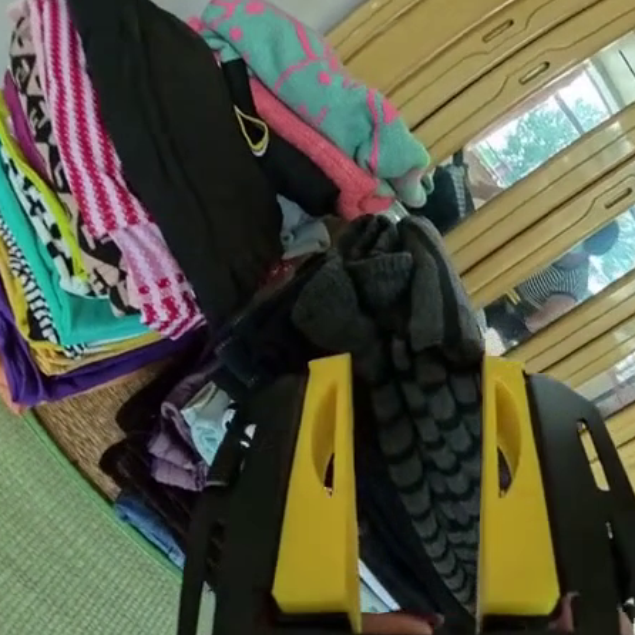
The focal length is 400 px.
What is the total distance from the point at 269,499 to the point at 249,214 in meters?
0.415

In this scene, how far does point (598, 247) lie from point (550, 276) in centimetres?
15.9

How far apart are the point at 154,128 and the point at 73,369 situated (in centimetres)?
24.6

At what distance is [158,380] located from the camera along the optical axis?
1.410 feet

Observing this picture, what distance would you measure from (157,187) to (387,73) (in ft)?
2.520

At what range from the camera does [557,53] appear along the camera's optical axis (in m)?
0.708

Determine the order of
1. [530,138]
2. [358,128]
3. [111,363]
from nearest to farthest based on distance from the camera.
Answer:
[111,363]
[358,128]
[530,138]

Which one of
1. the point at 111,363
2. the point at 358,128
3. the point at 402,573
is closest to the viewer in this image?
the point at 402,573

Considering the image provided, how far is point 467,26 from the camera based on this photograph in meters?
0.762

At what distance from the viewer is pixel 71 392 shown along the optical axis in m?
0.384

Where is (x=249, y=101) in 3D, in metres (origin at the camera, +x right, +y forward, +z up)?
(-0.113, 0.561, 0.318)

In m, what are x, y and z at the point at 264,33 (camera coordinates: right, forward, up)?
(-0.108, 0.562, 0.448)

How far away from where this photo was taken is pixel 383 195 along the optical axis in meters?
0.656

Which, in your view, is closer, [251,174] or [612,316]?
[251,174]

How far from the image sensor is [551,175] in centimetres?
84.0

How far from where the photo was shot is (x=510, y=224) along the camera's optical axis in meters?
0.929

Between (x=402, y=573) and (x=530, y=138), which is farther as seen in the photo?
(x=530, y=138)

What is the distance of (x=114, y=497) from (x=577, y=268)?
1.110 metres

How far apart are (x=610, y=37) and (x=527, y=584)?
3.641 ft

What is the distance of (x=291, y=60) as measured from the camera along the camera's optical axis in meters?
0.579

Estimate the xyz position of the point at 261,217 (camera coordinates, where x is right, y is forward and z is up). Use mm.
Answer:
(-70, 481, 119)

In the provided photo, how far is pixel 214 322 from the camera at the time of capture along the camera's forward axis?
0.363 metres

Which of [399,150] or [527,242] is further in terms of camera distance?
[527,242]
